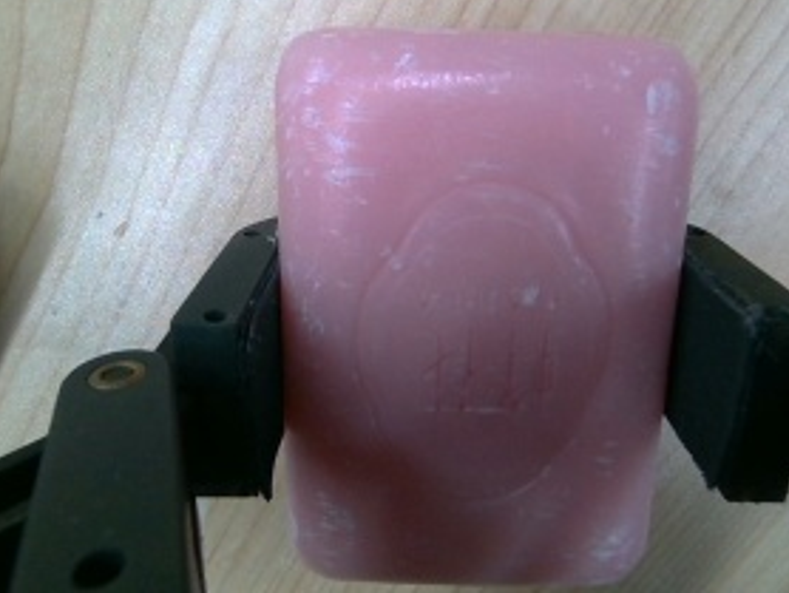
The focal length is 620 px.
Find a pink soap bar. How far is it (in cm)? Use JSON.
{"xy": [483, 148], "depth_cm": 6.7}
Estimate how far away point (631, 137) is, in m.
0.067
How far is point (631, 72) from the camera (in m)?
0.066
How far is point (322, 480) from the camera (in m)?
0.080
